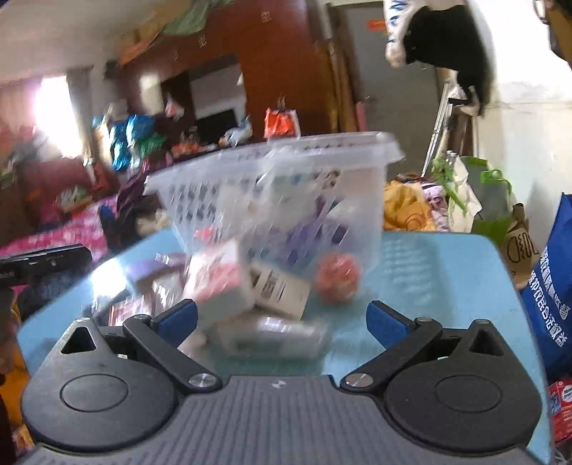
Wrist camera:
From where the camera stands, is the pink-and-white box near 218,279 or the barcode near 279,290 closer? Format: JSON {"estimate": "pink-and-white box"}
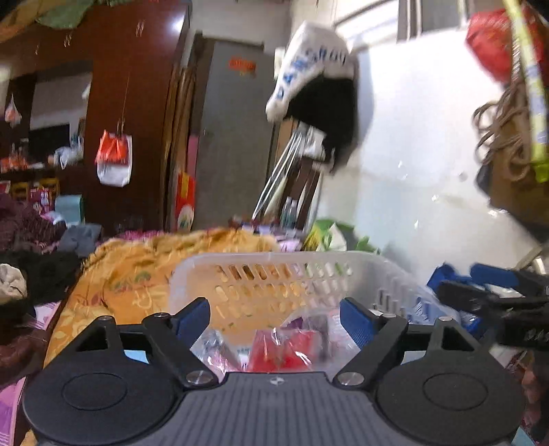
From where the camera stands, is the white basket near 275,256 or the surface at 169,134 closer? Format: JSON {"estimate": "white basket near 275,256"}
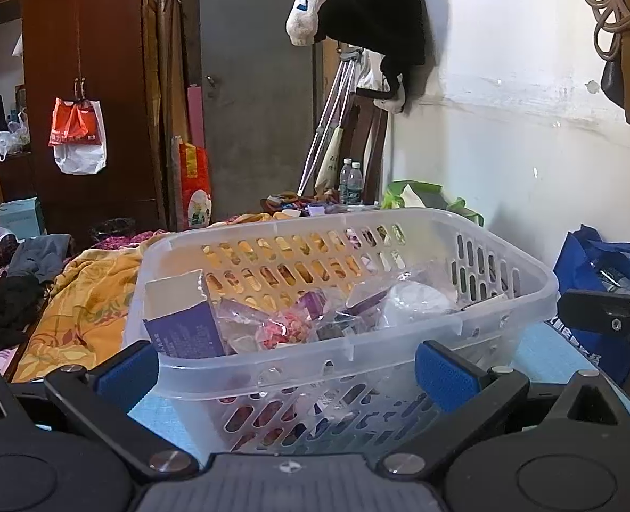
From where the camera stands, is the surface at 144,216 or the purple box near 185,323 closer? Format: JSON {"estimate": "purple box near 185,323"}
